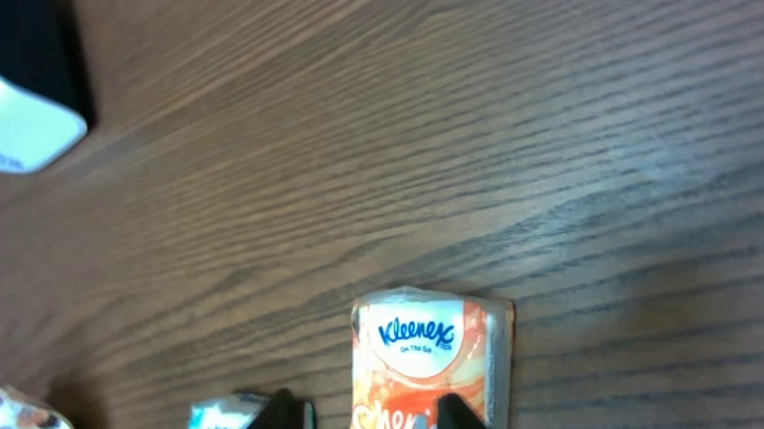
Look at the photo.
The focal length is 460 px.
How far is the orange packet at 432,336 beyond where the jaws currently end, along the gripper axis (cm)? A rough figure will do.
4 centimetres

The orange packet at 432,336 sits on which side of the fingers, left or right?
right

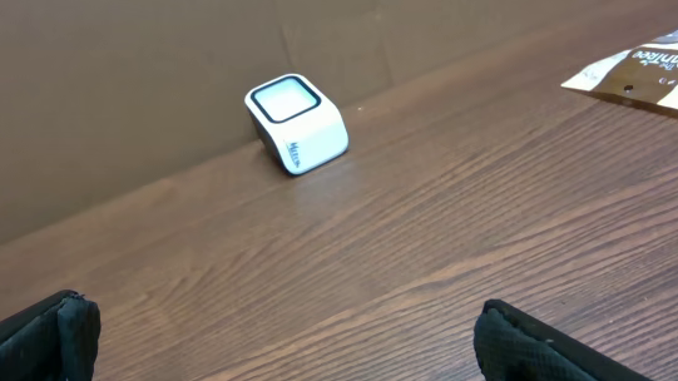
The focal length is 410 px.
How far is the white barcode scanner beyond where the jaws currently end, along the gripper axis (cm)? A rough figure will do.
40 centimetres

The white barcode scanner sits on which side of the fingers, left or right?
right

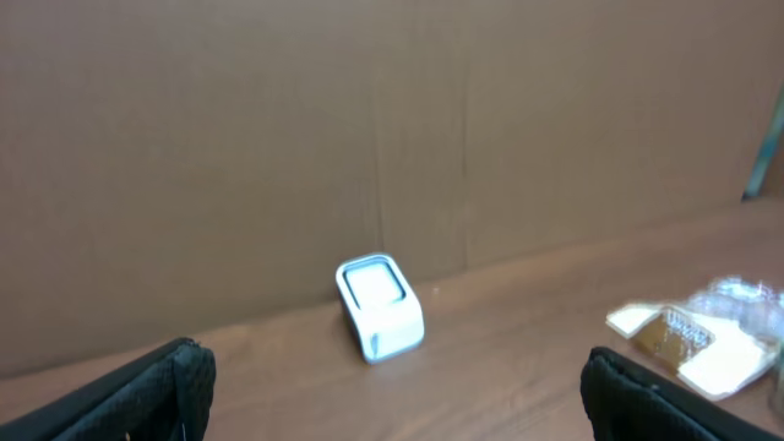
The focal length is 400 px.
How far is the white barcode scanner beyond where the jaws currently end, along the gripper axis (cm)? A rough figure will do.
35 centimetres

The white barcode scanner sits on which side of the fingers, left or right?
left

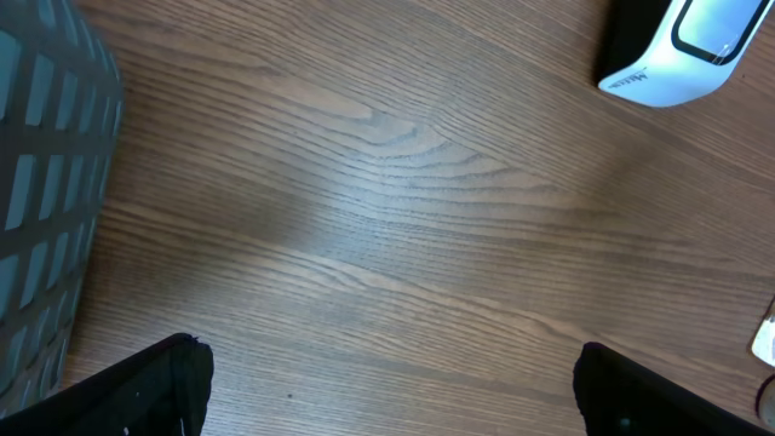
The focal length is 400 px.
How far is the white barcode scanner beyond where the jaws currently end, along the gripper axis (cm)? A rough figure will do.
26 centimetres

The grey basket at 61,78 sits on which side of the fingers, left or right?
left

